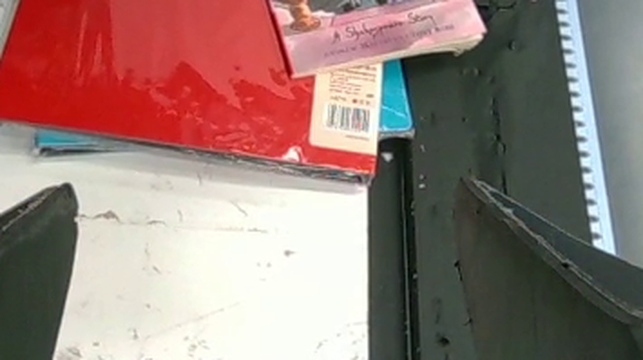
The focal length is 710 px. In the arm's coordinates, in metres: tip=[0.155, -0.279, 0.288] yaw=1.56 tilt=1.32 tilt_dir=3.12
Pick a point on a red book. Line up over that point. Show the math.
Red book: pixel (142, 40)
Spot straight below the gripper: (252, 353)
Error right in the picture: about -0.071 m
Error up in the picture: about 0.182 m
Picture right, in the arm's axes = (cos(yaw), sin(yaw)) = (cos(1.56), sin(1.56)) = (0.011, 1.000)
Picture up, in the arm's axes = (-sin(yaw), cos(yaw)) = (-1.000, 0.011)
Move = error right * picture right + error up * picture up = -0.071 * (0.011, 1.000) + 0.182 * (-1.000, 0.011) = (-0.183, -0.069) m
Goal = tip + move = (0.155, -0.279) + (-0.183, -0.069) = (-0.028, -0.348) m
Length of the move = sqrt((-0.183)^2 + (-0.069)^2) = 0.196 m
Lined up before the move (within 0.02 m)? 0.196 >= 0.02, so no
